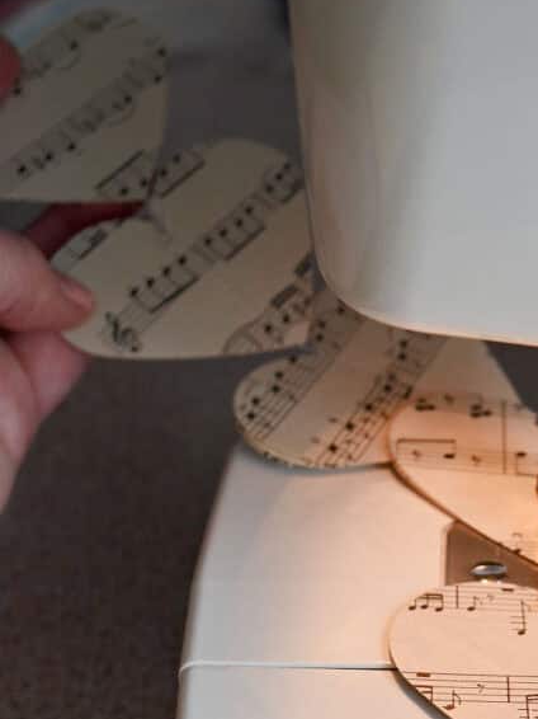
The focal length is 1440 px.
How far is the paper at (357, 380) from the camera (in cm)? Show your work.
Endpoints: (253, 451), (484, 345)
True size ~ 5.6 cm
Apparent size = sqrt((484 - 253)**2 + (451 - 345)**2) = 254 px
Distance from the camera = focal length * true size / apparent size = 1440 * 5.6 / 254 = 31.7 cm
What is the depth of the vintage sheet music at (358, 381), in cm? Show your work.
Endpoints: (250, 449), (481, 344)
True size ~ 5.6 cm
Apparent size = sqrt((481 - 250)**2 + (449 - 344)**2) = 254 px
Distance from the camera = focal length * true size / apparent size = 1440 * 5.6 / 254 = 31.7 cm
